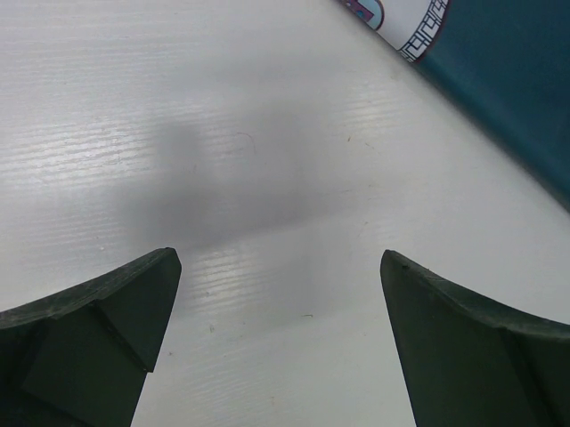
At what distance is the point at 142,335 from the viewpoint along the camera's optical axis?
117 millimetres

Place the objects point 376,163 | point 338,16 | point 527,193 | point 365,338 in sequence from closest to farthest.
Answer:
point 338,16, point 376,163, point 365,338, point 527,193

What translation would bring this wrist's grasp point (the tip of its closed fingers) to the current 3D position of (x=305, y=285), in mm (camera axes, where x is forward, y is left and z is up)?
(83, -16, -29)

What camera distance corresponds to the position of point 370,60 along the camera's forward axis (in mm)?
218

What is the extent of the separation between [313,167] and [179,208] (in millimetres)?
85

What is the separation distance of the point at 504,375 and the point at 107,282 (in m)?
0.101

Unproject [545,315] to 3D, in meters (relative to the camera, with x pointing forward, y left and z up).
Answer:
(0.310, -0.231, -0.089)

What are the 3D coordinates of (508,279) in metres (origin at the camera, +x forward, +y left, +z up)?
(0.287, -0.183, -0.052)

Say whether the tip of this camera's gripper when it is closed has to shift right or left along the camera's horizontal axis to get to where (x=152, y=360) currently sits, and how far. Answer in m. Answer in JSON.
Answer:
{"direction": "left", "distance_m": 0.045}

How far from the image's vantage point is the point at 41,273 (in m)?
0.184

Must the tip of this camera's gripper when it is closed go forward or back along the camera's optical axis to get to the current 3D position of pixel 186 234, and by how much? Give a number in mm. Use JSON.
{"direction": "forward", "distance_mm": 54}

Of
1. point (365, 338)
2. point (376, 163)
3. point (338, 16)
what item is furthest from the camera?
point (365, 338)

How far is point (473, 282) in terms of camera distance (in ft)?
0.907

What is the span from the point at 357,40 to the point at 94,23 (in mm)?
146

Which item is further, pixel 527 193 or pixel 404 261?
pixel 527 193

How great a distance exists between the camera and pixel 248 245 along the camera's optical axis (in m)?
0.216

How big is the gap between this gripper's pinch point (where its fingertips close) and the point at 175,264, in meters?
0.044

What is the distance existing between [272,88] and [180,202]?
8.5 centimetres

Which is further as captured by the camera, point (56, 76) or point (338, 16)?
point (338, 16)

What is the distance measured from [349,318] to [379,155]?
115mm

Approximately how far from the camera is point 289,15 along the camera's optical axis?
199 millimetres

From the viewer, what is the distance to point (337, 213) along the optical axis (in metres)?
0.230

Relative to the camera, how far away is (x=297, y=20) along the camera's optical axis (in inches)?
7.88

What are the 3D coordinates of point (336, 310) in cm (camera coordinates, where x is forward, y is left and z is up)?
(24.3, -3.3, -6.5)

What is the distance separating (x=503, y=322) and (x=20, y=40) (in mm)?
223

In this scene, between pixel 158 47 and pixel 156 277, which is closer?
pixel 156 277

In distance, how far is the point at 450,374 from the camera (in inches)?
3.35
